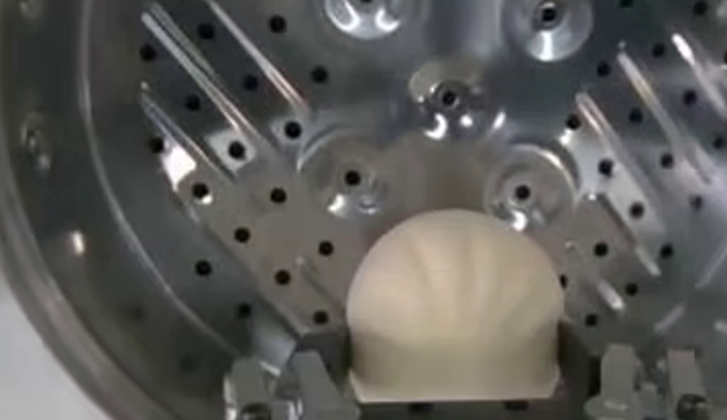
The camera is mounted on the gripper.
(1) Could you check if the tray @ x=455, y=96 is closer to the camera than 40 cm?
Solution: yes
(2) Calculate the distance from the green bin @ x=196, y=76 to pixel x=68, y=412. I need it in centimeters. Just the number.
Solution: not found
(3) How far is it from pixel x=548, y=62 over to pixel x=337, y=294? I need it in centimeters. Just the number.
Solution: 13.3
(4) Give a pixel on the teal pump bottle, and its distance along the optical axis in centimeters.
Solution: teal pump bottle not visible
